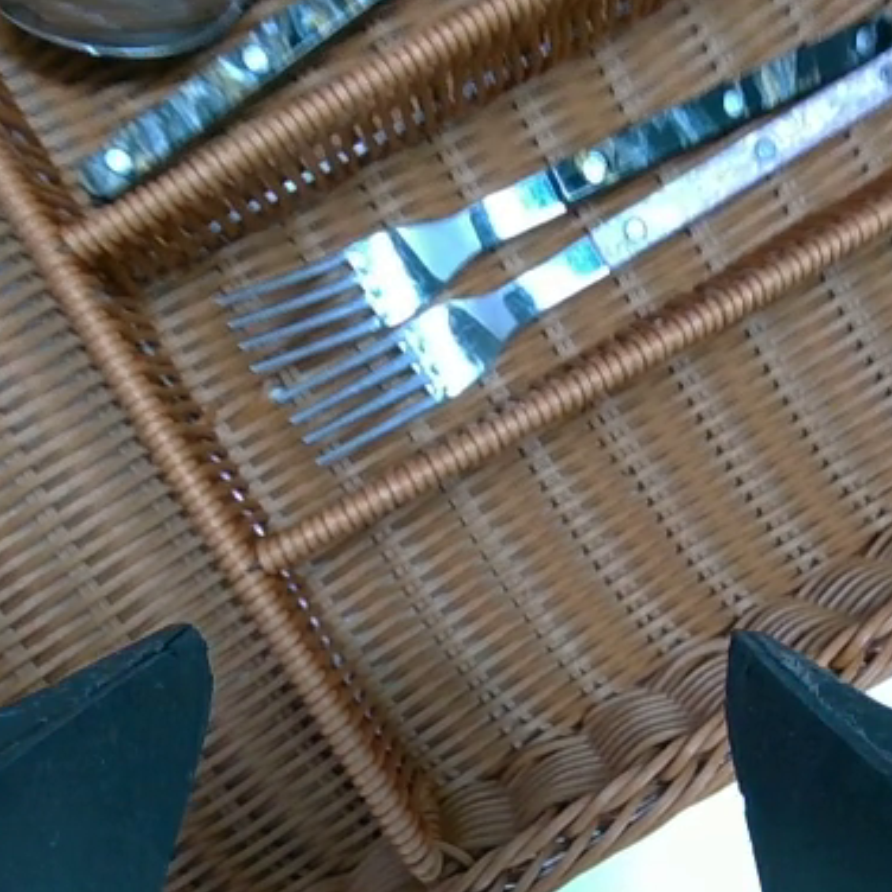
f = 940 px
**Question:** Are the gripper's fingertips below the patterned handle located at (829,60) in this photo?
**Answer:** Yes.

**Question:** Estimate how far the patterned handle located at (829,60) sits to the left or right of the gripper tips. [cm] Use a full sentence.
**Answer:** The lateral move that lines the hand up with the patterned handle located at (829,60) is 10.1cm to the right.

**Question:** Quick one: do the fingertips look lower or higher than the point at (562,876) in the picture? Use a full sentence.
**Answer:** The fingertips are higher in the picture.

